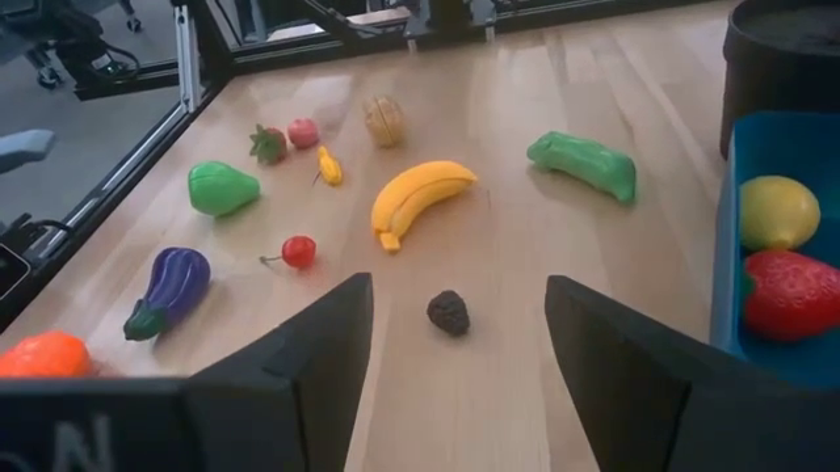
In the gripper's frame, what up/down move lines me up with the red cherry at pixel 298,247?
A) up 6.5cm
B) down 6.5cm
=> B
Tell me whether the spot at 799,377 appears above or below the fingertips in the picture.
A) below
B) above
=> A
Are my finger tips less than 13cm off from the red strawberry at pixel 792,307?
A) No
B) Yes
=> A
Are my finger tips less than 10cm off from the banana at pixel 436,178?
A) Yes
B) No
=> B
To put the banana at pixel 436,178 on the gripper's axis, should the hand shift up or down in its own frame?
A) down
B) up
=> A
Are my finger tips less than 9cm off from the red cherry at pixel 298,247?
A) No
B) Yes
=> A
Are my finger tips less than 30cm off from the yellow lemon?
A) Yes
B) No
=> A
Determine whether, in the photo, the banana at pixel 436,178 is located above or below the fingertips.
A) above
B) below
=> A
